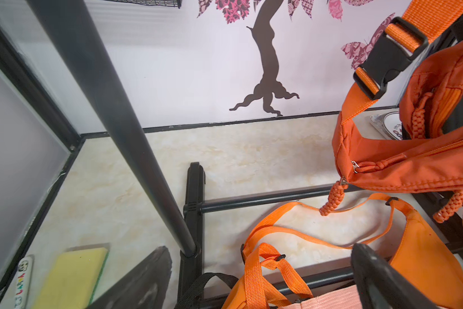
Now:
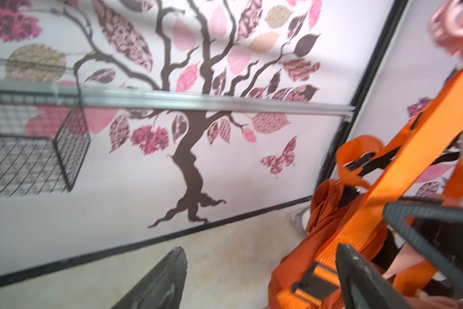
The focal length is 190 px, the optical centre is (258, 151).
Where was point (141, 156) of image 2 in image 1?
[224, 25]
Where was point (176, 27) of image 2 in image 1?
out of view
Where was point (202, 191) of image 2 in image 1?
[277, 79]
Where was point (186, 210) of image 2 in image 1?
[261, 99]
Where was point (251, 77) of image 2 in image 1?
out of view
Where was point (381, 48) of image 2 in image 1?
out of view
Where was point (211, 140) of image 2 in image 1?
[292, 10]
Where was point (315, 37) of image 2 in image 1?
out of view
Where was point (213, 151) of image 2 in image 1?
[292, 26]
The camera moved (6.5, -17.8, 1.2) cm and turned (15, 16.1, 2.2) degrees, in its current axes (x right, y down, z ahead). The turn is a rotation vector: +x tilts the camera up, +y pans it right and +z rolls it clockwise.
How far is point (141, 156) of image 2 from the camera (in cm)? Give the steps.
Match in image 1: (224, 25)
Lens distortion: small, but non-square pixels can throw off triangulation
Depth by eye ≈ 48.9 cm
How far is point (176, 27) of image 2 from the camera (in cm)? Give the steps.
Match in image 1: out of view, so can't triangulate
Depth by eye ≈ 38.5 cm
